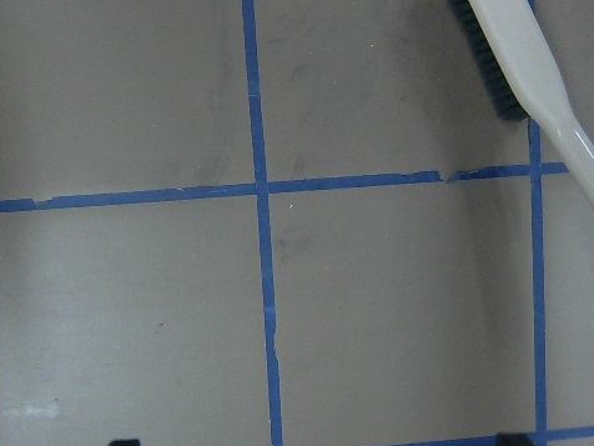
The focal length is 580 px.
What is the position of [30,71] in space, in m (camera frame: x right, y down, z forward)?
(-0.218, -0.123, 0.466)

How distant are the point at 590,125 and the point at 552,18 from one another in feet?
0.322

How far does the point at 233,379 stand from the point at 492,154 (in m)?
0.297

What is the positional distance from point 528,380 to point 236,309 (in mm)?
270

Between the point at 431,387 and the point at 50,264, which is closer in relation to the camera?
the point at 50,264

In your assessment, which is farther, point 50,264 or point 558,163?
point 558,163

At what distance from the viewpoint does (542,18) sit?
503 millimetres

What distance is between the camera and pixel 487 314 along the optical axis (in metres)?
0.515

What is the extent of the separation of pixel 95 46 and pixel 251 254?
0.701 feet

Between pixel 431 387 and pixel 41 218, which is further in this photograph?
pixel 431 387

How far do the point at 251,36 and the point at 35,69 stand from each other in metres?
0.179

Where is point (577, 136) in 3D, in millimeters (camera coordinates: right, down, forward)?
(212, -65, 445)

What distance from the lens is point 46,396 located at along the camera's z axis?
484mm

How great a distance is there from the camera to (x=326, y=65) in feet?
1.603

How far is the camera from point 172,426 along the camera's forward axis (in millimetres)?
496

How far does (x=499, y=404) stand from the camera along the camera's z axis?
521 millimetres

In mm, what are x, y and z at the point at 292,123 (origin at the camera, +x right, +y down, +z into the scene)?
(-4, -84, 489)

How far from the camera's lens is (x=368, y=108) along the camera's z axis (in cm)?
49.4

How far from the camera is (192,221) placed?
1.596 ft

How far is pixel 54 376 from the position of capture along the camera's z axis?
19.04 inches

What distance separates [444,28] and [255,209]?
0.728 ft
